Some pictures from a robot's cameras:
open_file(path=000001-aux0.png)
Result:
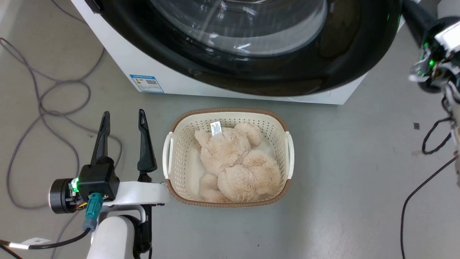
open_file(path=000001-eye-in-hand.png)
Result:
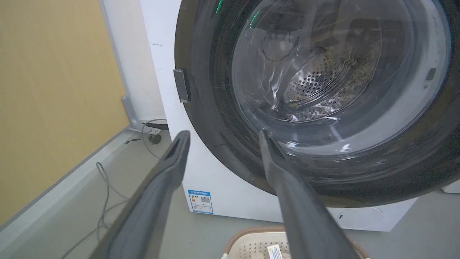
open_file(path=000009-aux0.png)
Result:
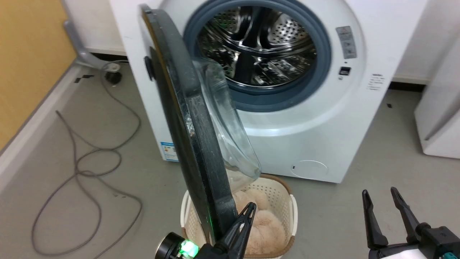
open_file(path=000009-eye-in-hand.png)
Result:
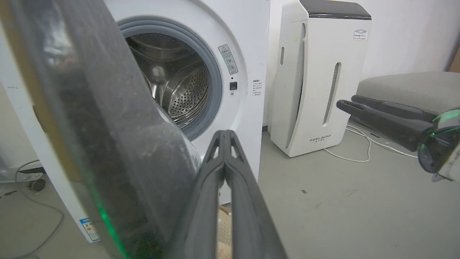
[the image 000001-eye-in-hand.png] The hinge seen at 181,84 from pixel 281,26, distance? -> 19.8 cm
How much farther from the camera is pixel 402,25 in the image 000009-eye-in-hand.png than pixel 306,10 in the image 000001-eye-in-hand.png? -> 88.6 cm
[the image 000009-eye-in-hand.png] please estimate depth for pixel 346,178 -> 82.3 cm
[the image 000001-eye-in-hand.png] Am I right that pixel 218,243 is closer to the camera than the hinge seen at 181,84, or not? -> No
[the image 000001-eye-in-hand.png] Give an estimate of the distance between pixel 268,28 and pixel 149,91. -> 86.4 cm
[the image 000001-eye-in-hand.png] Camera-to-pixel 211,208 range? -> 54.5 cm
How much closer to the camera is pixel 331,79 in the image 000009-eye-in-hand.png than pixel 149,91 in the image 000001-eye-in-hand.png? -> 19.6 cm
